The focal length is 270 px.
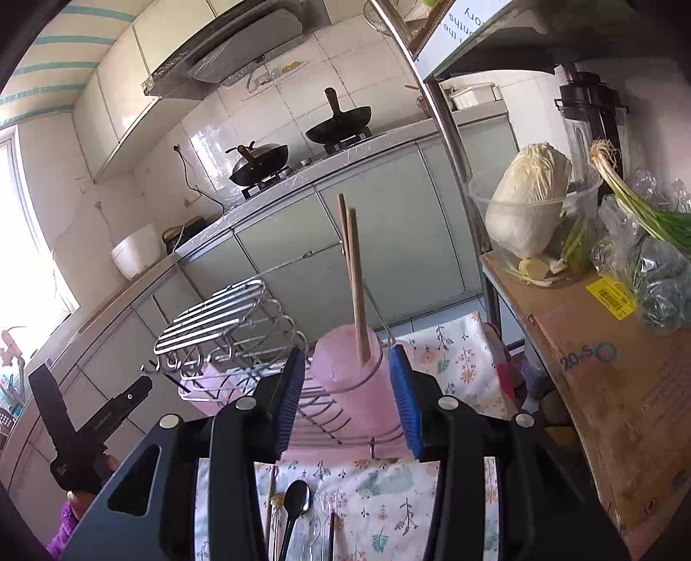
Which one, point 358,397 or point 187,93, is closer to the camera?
point 358,397

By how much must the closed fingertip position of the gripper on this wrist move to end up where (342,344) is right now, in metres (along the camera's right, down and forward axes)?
(-0.004, 0.012, 0.084)

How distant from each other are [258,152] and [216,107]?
0.67 meters

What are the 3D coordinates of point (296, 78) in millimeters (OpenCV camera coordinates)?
(-272, -1141, 1132)

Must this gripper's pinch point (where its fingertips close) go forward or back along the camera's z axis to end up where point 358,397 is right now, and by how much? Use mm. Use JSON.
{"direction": "forward", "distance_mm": 60}

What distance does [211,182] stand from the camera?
1.47m

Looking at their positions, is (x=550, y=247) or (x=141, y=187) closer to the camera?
(x=550, y=247)

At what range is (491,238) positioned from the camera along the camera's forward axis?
0.38 m

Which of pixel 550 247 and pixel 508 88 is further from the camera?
pixel 508 88

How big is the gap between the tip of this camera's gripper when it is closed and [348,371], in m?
0.07

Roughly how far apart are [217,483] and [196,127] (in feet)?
6.10

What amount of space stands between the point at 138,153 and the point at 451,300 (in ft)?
6.97

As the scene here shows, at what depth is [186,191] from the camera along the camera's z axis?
1498 mm

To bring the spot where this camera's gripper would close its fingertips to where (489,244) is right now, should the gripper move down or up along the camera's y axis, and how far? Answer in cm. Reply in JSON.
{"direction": "up", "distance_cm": 11.6}

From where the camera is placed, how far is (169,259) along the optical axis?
1.06 m

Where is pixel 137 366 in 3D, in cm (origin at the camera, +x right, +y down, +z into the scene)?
(-79.0, 31.0, 74.6)

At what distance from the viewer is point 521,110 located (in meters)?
0.58

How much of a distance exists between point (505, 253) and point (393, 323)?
0.83 metres

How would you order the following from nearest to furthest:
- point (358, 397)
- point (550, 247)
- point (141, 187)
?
1. point (358, 397)
2. point (550, 247)
3. point (141, 187)

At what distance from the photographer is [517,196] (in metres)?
0.31

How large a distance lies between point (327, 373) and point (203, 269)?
3.773 ft

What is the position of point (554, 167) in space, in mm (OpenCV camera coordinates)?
(318, -179, 283)

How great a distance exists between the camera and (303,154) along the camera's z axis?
136.4 centimetres

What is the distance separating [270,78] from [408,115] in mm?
809

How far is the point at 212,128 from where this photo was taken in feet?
4.22

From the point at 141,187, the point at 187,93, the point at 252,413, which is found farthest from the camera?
the point at 141,187

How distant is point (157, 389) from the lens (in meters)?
0.79
